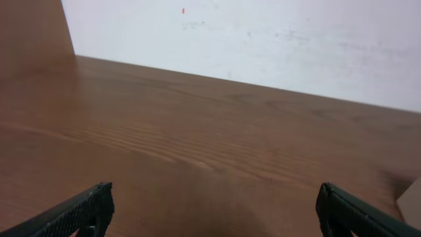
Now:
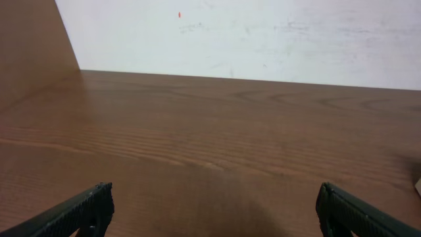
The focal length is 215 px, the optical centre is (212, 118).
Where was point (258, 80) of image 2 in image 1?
[255, 85]
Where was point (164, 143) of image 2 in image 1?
[156, 138]
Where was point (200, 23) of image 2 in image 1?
[203, 22]
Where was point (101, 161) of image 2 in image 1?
[90, 150]
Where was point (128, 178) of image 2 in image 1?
[117, 170]
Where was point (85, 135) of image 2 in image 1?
[76, 122]
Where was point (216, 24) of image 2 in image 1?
[219, 25]
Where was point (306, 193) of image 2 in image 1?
[293, 200]
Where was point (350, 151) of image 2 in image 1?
[338, 162]
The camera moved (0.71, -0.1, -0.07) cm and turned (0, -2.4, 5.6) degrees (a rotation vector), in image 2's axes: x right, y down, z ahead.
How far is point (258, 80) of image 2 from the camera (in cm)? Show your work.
Match in image 1: (255, 85)
Lens distortion: small
Corrected for the turn = (255, 85) rotated by (0, 2.4, -5.6) degrees = (261, 80)
Parallax in x = 261 − 258 = 3 px, too small to triangulate
Depth by eye ≈ 60.3 cm
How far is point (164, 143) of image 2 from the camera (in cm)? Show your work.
Match in image 1: (156, 138)
Lens distortion: small
Corrected for the turn = (156, 138) rotated by (0, 2.4, -5.6) degrees = (168, 143)
Parallax in x = 168 − 164 = 4 px, too small to triangulate
Depth by eye ≈ 38.1 cm
